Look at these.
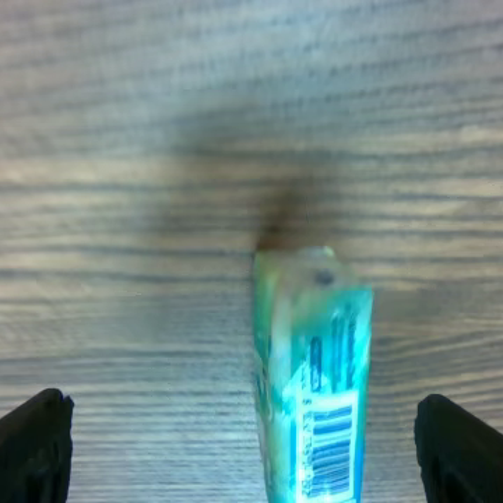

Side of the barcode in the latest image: right.
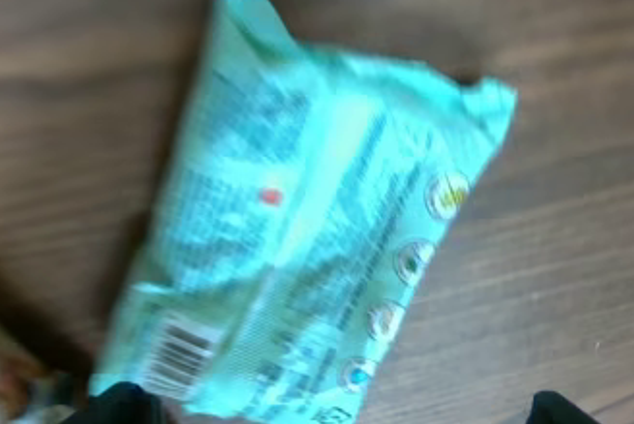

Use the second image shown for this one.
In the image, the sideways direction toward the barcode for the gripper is left.
